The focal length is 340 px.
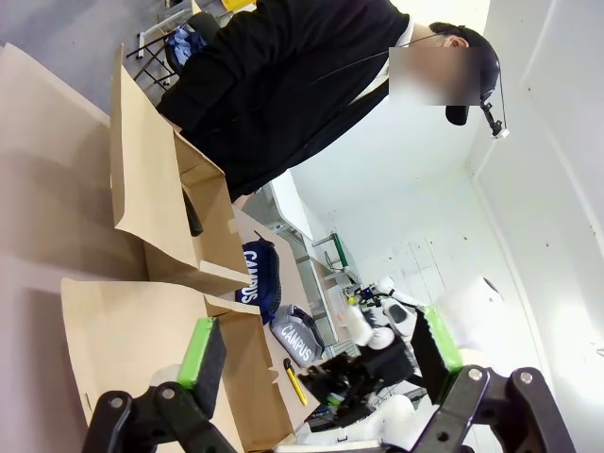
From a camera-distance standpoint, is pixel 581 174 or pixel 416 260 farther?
pixel 416 260

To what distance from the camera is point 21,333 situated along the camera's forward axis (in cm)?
22.9

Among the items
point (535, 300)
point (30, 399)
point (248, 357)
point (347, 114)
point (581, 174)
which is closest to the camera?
point (30, 399)

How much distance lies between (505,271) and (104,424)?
3873 millimetres

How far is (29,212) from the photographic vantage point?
0.28 metres

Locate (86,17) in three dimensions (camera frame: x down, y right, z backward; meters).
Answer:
(-1.428, -1.438, -1.631)

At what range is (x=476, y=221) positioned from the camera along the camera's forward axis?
11.530 ft

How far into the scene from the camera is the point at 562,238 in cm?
229.0

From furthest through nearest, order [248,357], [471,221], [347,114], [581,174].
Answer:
[471,221] → [581,174] → [347,114] → [248,357]

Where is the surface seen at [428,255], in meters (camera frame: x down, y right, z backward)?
(0.257, 1.376, -3.535)

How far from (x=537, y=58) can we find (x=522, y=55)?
198 millimetres

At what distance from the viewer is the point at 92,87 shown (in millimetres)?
1607

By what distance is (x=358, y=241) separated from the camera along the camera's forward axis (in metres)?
3.85

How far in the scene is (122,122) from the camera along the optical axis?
0.29m

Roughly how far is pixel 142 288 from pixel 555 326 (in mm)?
3507

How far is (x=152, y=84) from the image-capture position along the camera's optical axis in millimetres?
2269

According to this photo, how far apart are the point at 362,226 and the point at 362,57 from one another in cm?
330.3

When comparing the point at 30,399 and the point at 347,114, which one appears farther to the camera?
the point at 347,114

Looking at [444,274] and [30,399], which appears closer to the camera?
[30,399]

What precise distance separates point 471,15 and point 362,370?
3.22 meters

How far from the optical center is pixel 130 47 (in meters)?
2.13

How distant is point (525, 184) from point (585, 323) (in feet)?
4.53

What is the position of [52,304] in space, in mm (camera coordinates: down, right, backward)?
(75, -256, -280)
